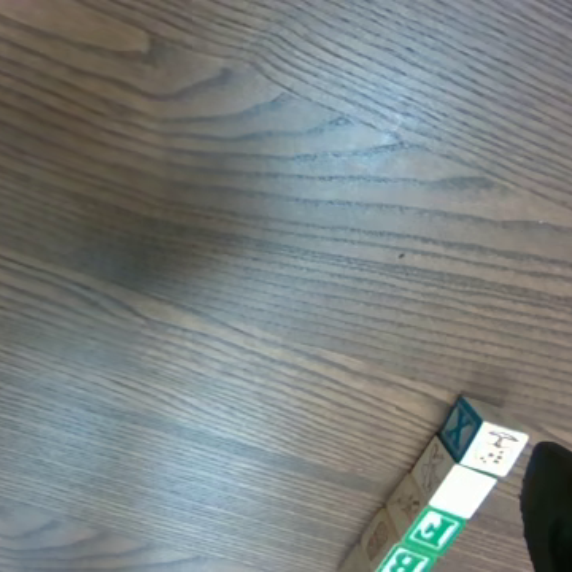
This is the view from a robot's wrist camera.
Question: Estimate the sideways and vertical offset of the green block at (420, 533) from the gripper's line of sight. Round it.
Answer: 4 in right; 7 in down.

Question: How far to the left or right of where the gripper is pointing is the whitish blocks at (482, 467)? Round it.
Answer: 5 in right.

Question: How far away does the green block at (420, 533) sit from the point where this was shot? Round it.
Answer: 12 in.

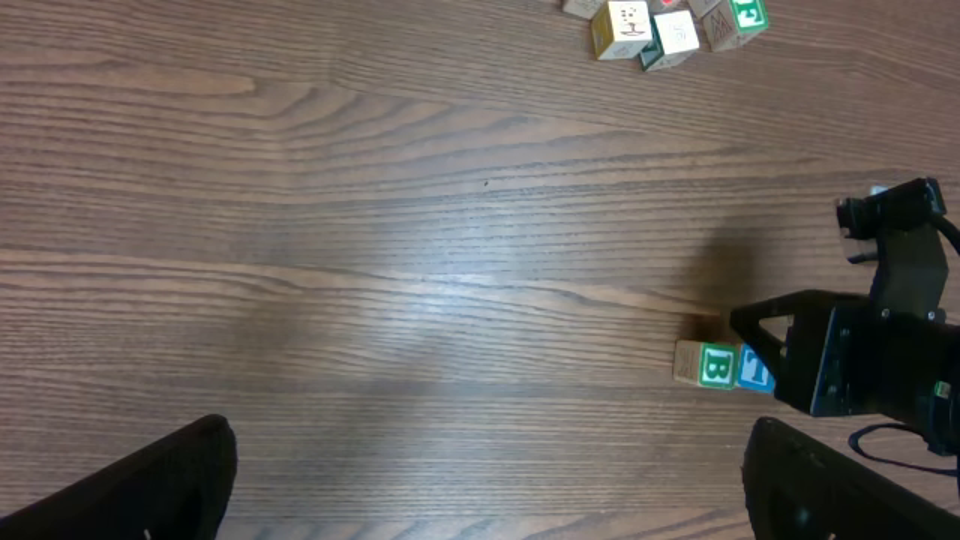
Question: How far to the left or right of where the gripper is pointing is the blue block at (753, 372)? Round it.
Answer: 8 in right.

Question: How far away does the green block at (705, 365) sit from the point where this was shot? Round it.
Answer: 13 in.

